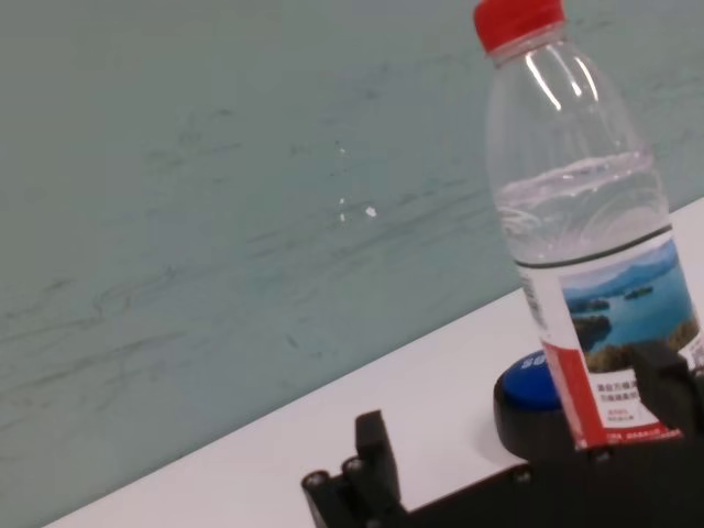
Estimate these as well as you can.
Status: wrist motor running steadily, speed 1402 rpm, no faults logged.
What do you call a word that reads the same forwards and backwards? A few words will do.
A palindrome
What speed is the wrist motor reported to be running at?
1402 rpm
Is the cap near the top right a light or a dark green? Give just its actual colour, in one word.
Red
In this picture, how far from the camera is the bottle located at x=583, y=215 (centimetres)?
24.2
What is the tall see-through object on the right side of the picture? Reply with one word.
Bottle
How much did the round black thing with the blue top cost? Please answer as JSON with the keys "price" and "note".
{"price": null, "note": "The photo can't show what it cost."}
